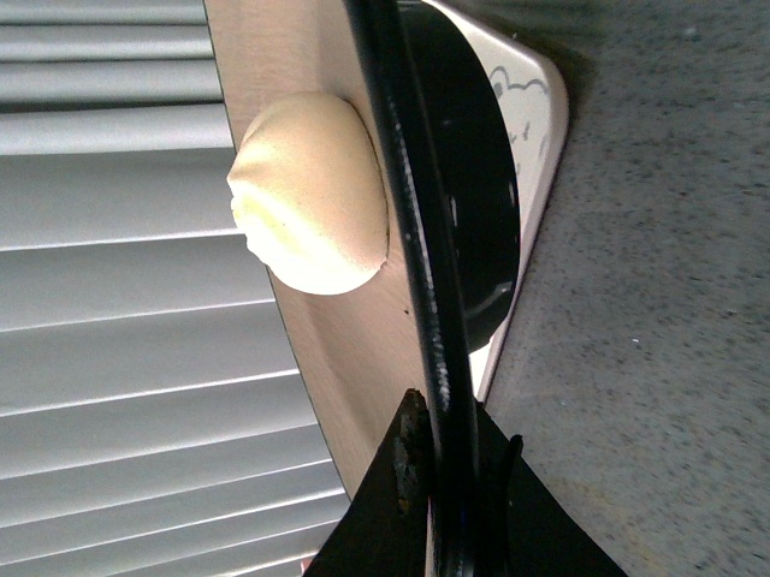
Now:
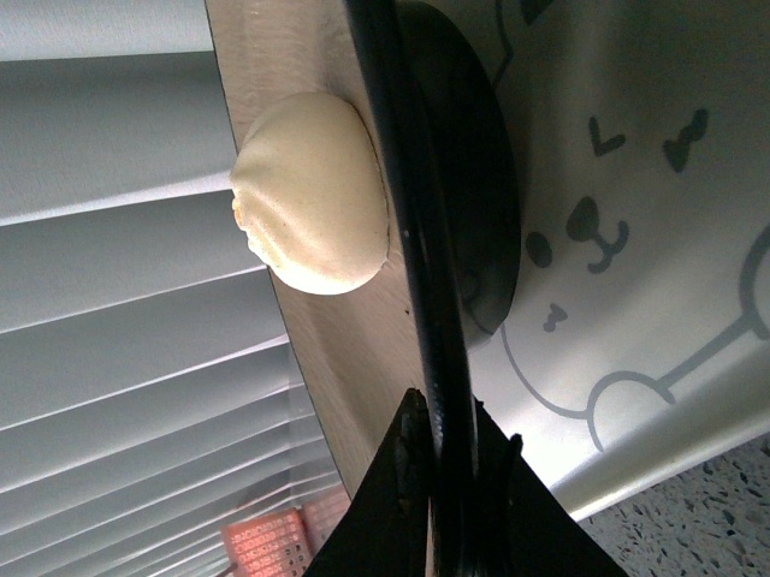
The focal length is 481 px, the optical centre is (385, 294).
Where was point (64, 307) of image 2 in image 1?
[250, 294]
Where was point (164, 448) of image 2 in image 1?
[276, 449]
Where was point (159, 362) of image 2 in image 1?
[293, 357]
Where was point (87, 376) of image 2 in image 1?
[245, 359]
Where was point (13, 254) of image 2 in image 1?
[230, 256]
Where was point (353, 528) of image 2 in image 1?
on the gripper
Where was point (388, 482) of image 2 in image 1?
on the gripper
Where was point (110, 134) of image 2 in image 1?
hidden
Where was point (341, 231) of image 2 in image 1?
moved
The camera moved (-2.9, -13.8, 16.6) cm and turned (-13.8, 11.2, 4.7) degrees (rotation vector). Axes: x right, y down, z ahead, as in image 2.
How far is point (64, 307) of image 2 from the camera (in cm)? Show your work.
Match in image 1: (250, 294)
Lens distortion: small
Corrected for the turn = (250, 294) rotated by (13.8, -11.2, -4.7) degrees = (131, 187)
Parallax in y = 187 − 307 = -120 px
Pixels from centre = 187 − 294 = -107 px
Depth = (focal length × move down − pixels from centre × move ahead) / parallax = (481 × (-13.8) − (-107) × 16.6) / (-120) = (-6637.8 − (-1776.2)) / (-120) = -4861.6 / (-120) = 40.5 cm
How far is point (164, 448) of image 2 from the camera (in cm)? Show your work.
Match in image 1: (276, 449)
Lens distortion: small
Corrected for the turn = (276, 449) rotated by (13.8, -11.2, -4.7) degrees = (188, 346)
Parallax in y = 346 − 448 = -102 px
Pixels from centre = 346 − 294 = 52 px
Depth = (focal length × move down − pixels from centre × move ahead) / parallax = (481 × (-13.8) − 52 × 16.6) / (-102) = (-6637.8 − 863.2) / (-102) = -7501 / (-102) = 73.5 cm
